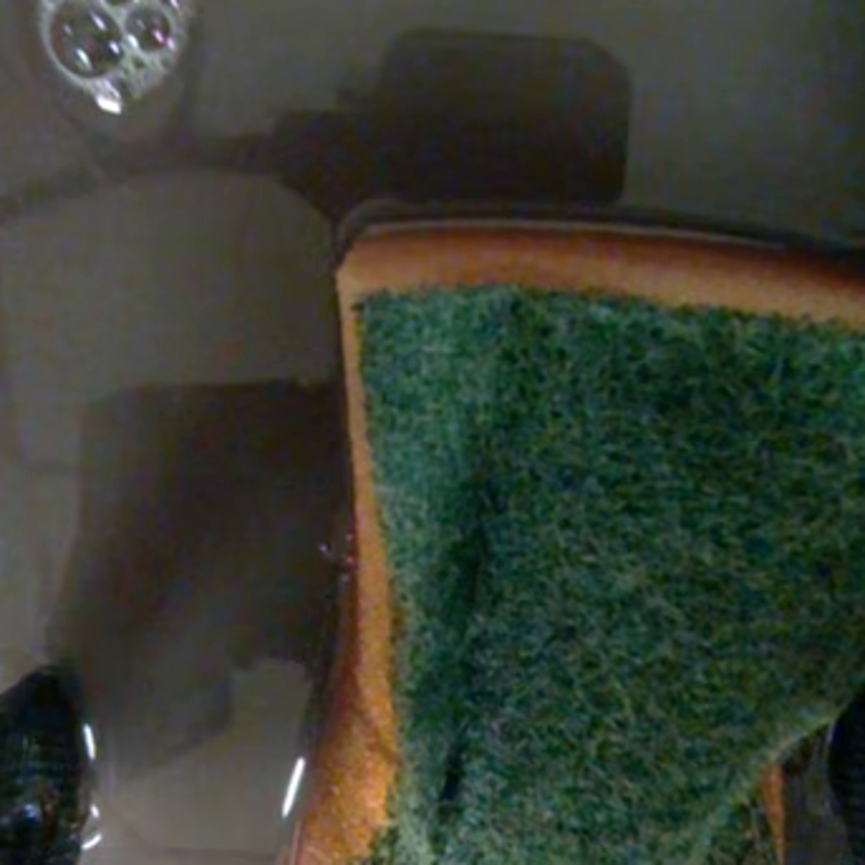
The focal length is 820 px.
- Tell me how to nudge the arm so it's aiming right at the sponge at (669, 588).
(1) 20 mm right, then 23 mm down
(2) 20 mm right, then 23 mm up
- 2
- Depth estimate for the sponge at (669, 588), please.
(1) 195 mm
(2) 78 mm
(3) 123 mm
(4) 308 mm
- 2
